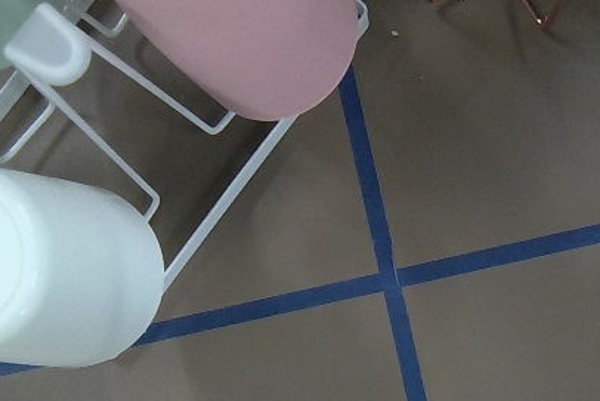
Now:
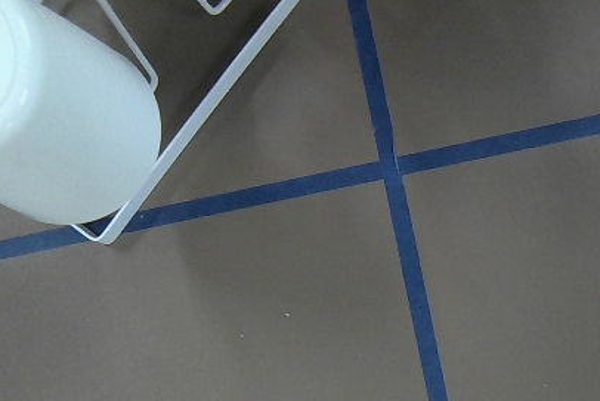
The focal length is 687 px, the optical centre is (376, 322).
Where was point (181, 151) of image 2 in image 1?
[182, 268]
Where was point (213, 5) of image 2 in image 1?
[211, 125]
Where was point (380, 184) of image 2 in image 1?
[380, 296]
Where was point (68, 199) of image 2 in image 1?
[74, 358]
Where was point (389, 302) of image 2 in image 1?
out of view
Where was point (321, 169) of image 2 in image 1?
[322, 282]
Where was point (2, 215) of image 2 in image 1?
hidden
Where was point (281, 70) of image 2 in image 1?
[281, 185]
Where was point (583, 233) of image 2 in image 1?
[581, 342]
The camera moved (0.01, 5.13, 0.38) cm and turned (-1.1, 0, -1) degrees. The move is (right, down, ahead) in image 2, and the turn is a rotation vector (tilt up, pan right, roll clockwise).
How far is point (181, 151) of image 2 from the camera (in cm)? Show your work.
Same point in image 1: (182, 268)
Lens distortion: small
With the camera's turn undone = (182, 268) rotated by (1.1, 0, 1) degrees = (183, 251)
Shift in y = 251 − 151 = 100 px
Pixels from centre = 251 − 322 = -71 px
Depth = (focal length × move down − pixels from centre × move ahead) ÷ shift = (687 × 5.13 − (-71) × 0.38) ÷ 100 = (3524.31 − (-26.98)) ÷ 100 = 3551.29 ÷ 100 = 35.5 cm
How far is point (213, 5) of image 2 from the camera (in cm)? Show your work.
Same point in image 1: (211, 125)
Lens distortion: small
With the camera's turn undone = (211, 125) rotated by (1.1, 0, 1) degrees = (214, 108)
Shift in y = 108 − 5 = 103 px
Pixels from centre = 108 − 322 = -214 px
Depth = (focal length × move down − pixels from centre × move ahead) ÷ shift = (687 × 5.13 − (-214) × 0.38) ÷ 103 = (3524.31 − (-81.32)) ÷ 103 = 3605.63 ÷ 103 = 35.0 cm
